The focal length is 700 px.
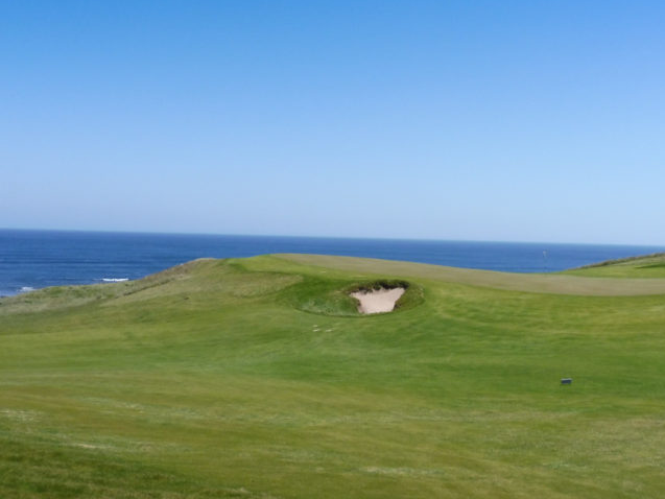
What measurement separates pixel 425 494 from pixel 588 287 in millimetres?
32368

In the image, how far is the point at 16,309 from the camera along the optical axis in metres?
48.2

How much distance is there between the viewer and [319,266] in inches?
1933

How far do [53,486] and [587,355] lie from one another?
22.2m

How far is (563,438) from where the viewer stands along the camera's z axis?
58.4 feet

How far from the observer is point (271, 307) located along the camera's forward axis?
39.9 metres

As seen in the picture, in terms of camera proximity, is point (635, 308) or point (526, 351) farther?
point (635, 308)

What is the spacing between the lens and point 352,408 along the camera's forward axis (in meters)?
21.1

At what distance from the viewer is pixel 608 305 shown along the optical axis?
120ft

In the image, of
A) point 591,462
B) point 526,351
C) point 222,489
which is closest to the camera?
point 222,489

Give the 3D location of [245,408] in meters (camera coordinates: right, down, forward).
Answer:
(-2.46, 4.55, 20.25)

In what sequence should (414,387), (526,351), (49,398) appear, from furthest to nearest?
(526,351)
(414,387)
(49,398)

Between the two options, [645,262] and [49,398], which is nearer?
[49,398]

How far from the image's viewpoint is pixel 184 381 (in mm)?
24684

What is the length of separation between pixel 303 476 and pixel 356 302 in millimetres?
26217

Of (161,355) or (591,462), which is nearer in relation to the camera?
(591,462)

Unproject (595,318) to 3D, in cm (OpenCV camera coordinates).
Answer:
(1286, 340, 3381)

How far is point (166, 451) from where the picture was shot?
14.4 metres

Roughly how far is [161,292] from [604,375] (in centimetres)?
3122

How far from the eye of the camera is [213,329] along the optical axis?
3642 centimetres

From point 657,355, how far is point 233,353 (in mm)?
17906

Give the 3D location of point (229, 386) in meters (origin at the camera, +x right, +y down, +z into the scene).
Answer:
(-3.47, 4.64, 23.94)

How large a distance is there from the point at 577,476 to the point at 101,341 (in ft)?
84.7
